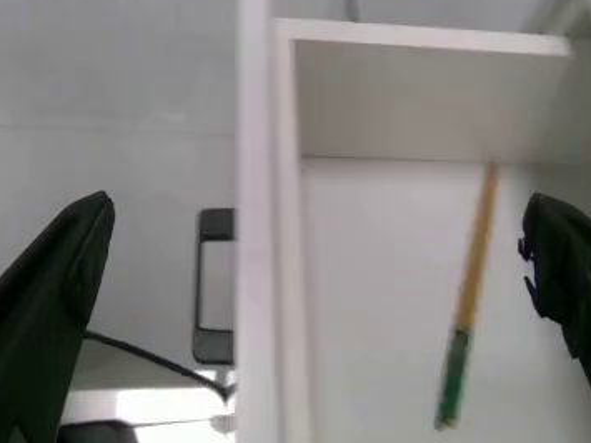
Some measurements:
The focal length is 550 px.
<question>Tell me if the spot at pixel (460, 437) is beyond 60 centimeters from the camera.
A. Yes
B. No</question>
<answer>B.</answer>
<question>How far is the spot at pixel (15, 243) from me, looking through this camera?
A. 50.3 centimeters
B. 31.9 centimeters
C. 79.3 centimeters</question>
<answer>C.</answer>
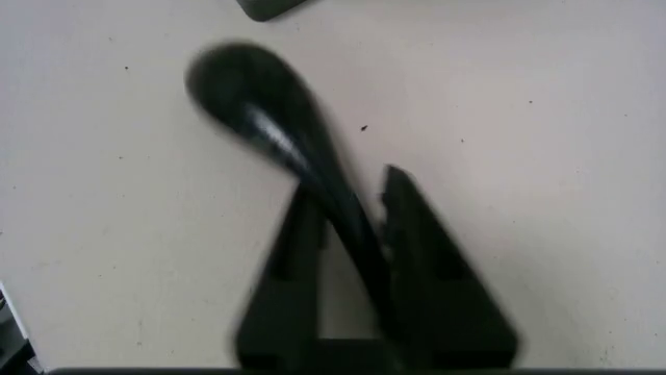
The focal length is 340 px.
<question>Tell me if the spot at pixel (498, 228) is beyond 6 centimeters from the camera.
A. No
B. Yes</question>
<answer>B.</answer>
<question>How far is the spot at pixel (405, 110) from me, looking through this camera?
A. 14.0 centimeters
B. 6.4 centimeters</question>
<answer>A.</answer>
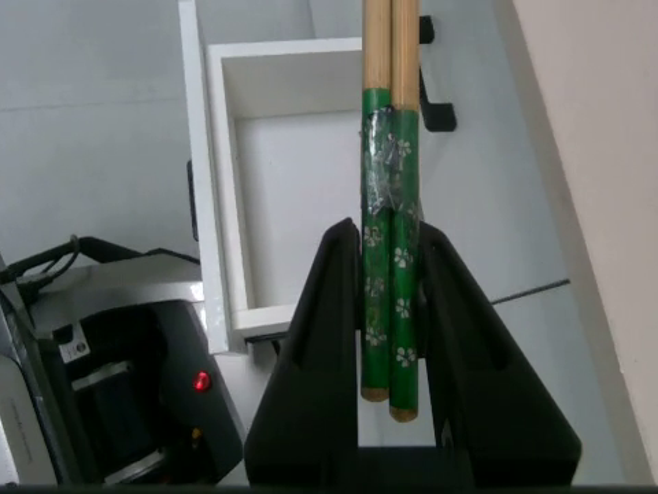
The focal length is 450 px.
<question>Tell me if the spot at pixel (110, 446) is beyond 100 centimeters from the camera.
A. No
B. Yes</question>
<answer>A.</answer>
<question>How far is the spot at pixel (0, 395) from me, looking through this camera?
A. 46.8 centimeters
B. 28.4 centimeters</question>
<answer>B.</answer>
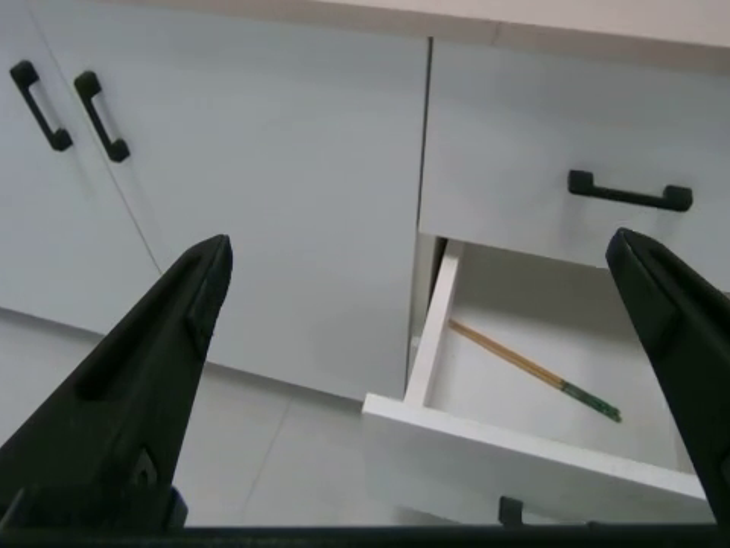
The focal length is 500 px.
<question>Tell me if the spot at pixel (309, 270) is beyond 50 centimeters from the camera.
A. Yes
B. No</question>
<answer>A.</answer>
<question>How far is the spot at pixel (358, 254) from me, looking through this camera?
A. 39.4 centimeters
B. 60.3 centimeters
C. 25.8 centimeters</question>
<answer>B.</answer>
